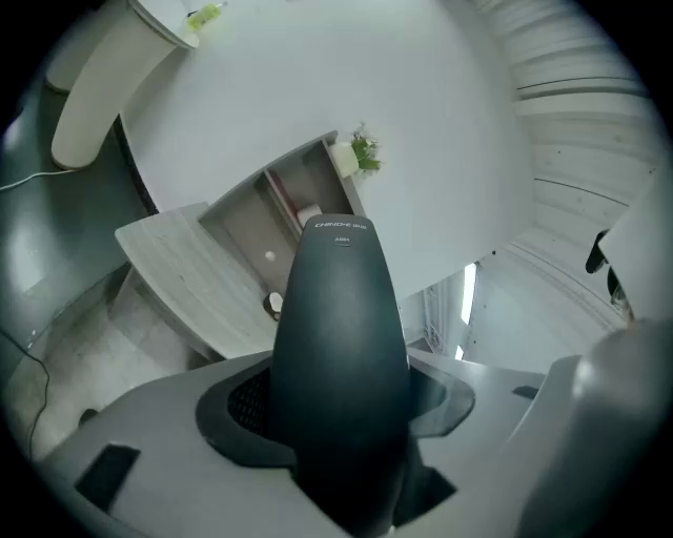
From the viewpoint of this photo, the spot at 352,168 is 512 millimeters away.
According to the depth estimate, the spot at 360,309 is 91 millimeters from the camera.
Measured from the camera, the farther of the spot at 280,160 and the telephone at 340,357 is the spot at 280,160.
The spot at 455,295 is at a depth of 2651 millimeters.
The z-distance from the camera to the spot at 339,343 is 78 millimeters.
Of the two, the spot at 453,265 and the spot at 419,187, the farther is the spot at 453,265.
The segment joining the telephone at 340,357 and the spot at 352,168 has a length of 600 millimeters.
